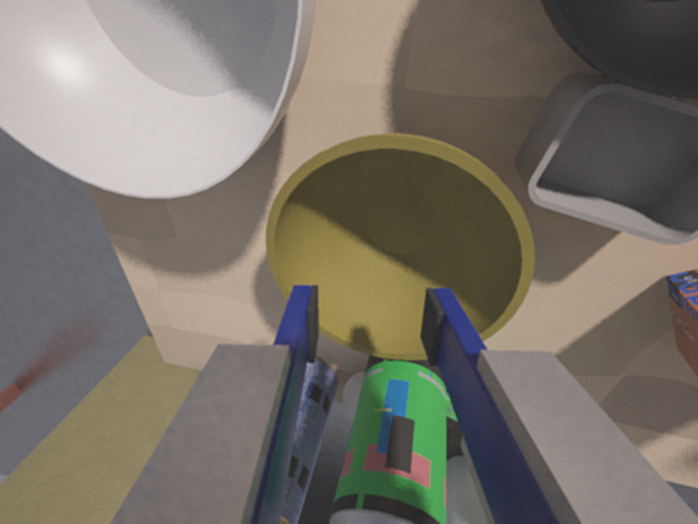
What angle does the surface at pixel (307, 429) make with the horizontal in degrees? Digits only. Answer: 90
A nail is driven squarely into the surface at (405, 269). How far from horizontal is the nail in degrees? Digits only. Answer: 52
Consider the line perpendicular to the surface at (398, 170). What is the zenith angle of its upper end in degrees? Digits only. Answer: 43
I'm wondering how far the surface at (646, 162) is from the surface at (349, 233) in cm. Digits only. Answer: 15
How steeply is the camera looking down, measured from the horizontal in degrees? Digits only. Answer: 53
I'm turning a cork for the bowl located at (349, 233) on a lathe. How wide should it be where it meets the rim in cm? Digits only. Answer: 12
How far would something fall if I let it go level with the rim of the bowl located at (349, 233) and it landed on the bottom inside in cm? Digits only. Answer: 5
